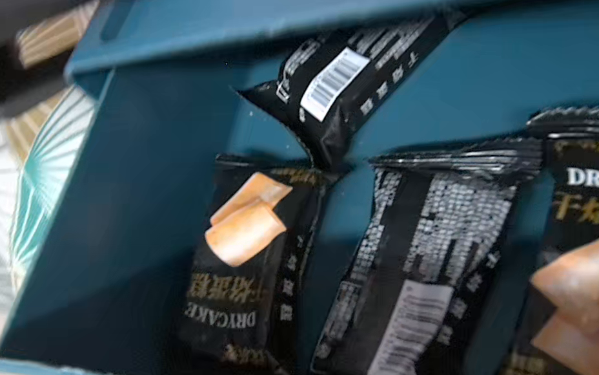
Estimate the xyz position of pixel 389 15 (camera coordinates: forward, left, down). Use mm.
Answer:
(96, -20, -33)

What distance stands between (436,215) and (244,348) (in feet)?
0.241

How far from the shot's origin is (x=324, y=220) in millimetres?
153

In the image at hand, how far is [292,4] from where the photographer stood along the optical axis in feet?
0.361

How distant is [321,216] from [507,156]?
2.48 inches

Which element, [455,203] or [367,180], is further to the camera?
[367,180]

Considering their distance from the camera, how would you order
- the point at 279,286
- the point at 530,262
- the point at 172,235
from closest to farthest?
the point at 530,262 → the point at 279,286 → the point at 172,235

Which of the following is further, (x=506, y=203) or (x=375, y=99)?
(x=375, y=99)

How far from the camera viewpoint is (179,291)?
0.169m

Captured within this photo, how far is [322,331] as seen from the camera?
0.135 m

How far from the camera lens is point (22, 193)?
0.293 metres

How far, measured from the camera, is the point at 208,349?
0.468 ft

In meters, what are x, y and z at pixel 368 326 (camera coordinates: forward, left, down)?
(0.126, -0.021, 0.039)

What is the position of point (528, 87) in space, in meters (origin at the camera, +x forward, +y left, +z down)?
(0.140, -0.075, -0.029)

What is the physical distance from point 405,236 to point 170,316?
9.3cm

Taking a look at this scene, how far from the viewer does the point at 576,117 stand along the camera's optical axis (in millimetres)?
125

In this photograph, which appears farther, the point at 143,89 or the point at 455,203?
the point at 143,89

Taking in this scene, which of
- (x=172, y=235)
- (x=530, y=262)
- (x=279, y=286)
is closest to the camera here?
(x=530, y=262)

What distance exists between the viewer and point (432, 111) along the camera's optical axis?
0.496 ft

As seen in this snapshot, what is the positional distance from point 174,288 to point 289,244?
5.2cm

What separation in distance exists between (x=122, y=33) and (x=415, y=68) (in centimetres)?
9.7

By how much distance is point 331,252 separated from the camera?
14.8 cm

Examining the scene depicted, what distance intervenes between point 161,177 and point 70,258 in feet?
0.138
